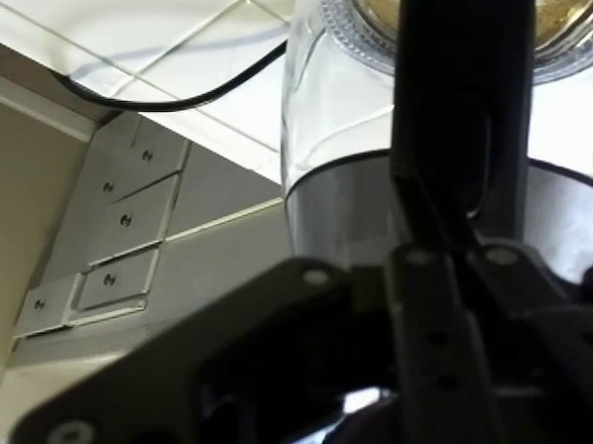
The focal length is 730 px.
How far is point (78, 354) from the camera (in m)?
1.860
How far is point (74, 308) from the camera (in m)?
2.019
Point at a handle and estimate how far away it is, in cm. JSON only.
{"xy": [464, 40], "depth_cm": 18.5}
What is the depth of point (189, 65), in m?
0.556
